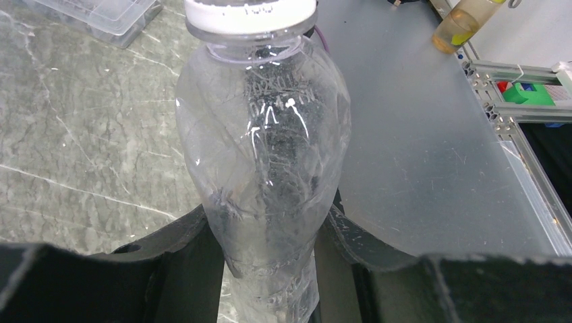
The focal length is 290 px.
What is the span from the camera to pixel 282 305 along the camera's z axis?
0.124 meters

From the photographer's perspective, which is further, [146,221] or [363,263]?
[146,221]

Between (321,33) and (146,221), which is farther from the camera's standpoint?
(321,33)

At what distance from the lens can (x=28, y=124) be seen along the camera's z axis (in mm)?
375

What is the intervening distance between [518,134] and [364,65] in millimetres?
370

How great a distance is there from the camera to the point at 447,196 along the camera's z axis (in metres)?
0.495

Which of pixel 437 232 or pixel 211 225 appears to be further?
pixel 437 232

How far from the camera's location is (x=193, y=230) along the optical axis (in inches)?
3.64

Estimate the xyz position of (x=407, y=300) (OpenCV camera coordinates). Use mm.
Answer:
(18, 20, 42)

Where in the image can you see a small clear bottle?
(264, 155)

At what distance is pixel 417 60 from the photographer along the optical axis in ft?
2.089

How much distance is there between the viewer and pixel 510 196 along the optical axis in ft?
1.752

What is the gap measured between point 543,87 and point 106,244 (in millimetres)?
988

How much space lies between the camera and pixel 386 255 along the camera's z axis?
7.3 cm

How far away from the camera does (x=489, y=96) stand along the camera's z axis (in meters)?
0.647

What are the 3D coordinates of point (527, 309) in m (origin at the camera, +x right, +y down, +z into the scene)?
(0.025, 0.015, 0.030)

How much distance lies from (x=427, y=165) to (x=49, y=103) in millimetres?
593

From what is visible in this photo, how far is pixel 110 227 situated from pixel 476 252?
0.532 metres
